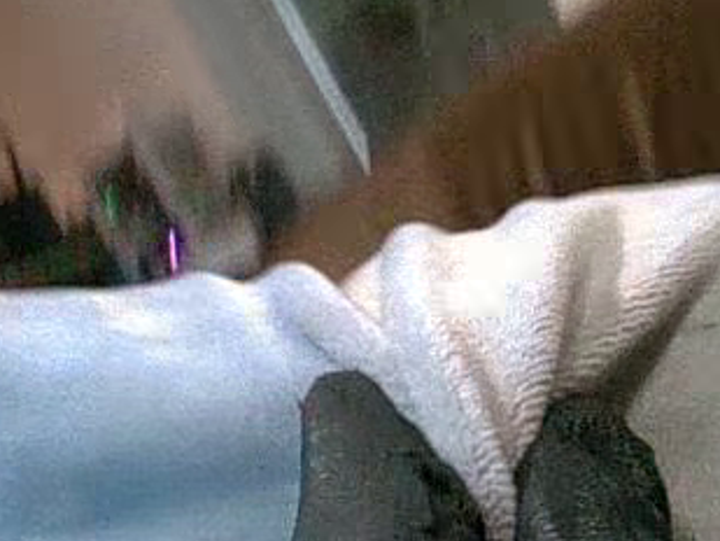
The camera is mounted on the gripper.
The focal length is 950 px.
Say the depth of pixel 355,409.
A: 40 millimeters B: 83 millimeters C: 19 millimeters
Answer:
B
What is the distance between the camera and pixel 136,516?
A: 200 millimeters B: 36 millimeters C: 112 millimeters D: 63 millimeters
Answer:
C
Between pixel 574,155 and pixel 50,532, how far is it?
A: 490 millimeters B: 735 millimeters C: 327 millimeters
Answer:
B
